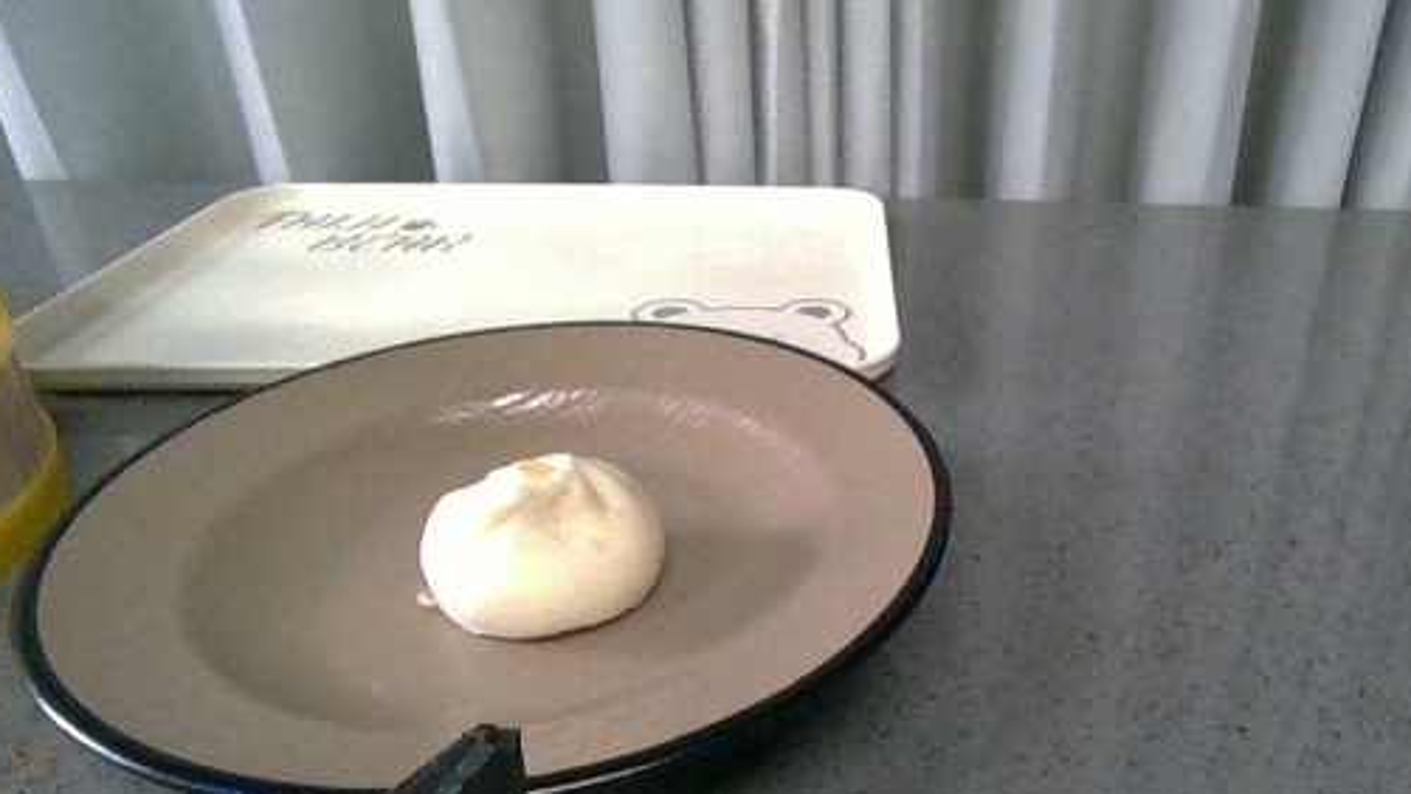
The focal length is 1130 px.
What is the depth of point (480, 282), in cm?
57.0
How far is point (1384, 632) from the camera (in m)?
0.326
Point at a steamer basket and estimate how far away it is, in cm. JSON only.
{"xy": [12, 451], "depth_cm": 35.2}
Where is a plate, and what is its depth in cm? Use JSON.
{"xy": [226, 629], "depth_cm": 26.8}
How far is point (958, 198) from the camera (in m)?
0.722
